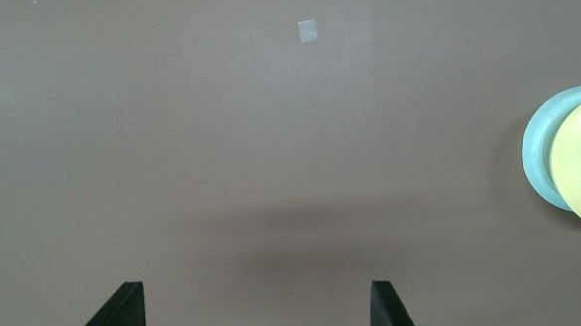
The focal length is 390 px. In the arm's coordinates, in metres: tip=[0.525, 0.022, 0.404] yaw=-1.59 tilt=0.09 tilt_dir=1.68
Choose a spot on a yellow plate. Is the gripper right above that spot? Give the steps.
Yellow plate: pixel (572, 155)
Going straight down, the gripper lands at: (298, 160)
Error right in the picture ≈ 0.300 m
Error up in the picture ≈ 0.023 m
Picture right, in the arm's axes = (cos(yaw), sin(yaw)) = (cos(-1.59), sin(-1.59)) = (-0.019, -1.000)
Picture up, in the arm's axes = (-sin(yaw), cos(yaw)) = (1.000, -0.019)
Move = error right × picture right + error up × picture up = 0.300 × (-0.019, -1.000) + 0.023 × (1.000, -0.019) = (0.017, -0.300) m
New position = tip + move = (0.525, 0.022) + (0.017, -0.300) = (0.542, -0.278) m
Length of the move = √(0.017² + (-0.300)²) = 0.300 m
Lined up (within 0.02 m)? 0.300 ≥ 0.02, so no
